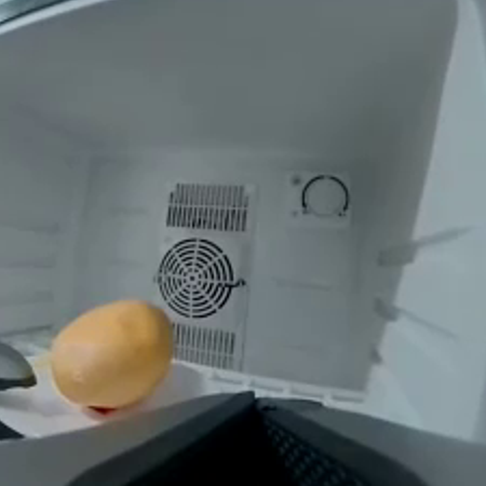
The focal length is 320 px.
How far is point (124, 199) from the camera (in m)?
0.347
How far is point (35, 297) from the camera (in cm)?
30.5
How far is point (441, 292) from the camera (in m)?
0.128
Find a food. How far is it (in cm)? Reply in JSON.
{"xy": [109, 351], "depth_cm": 16.0}
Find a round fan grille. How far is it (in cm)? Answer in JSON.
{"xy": [197, 277], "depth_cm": 31.8}
